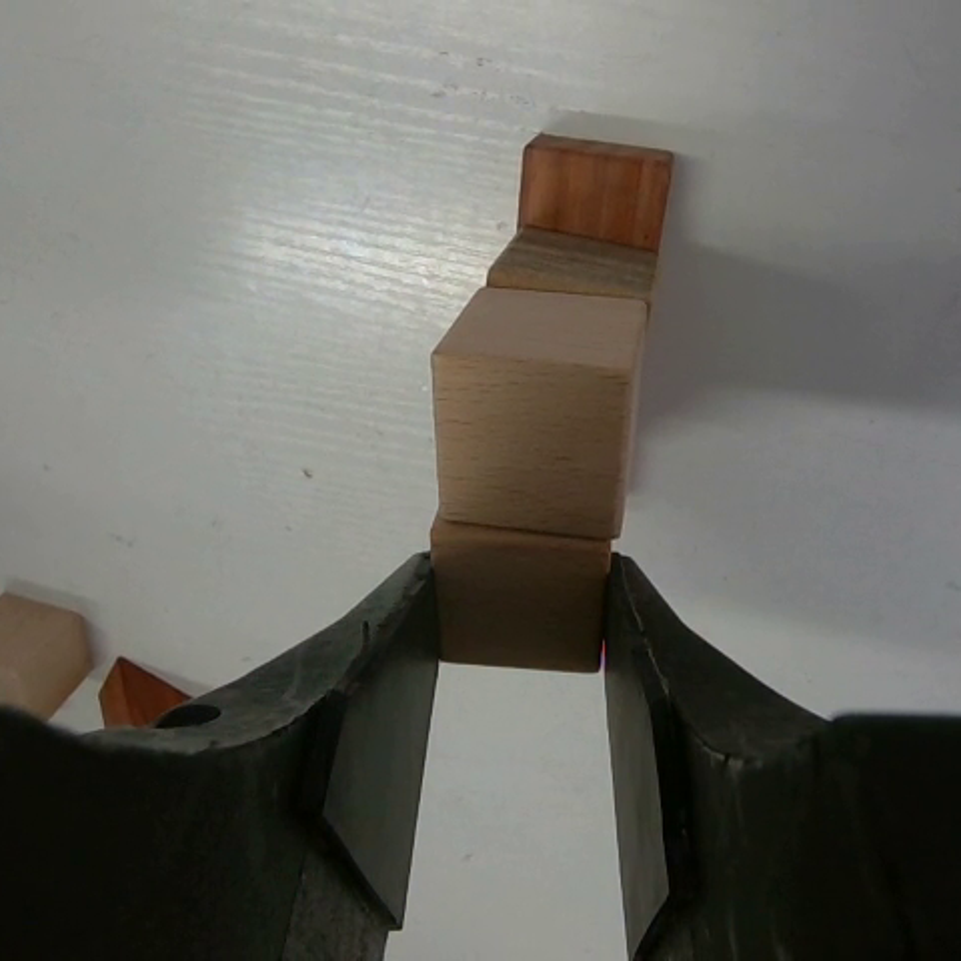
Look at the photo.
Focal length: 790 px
If a background remover erased everything farther away than the nearer of the tan wood block at (537,369) and the tan cube at (21,655), would the tan wood block at (537,369) survive? Return JSON.
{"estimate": "yes"}

If this photo were printed on thin paper, held up to a light and viewed from the back, on which side would the tan cube at (21,655) be: left or right? Return JSON.
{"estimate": "right"}

In a photo editor, should I drag the tan cube at (21,655) right or left to bring it horizontally closer to the tan wood block at (537,369)? Return JSON.
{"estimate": "right"}

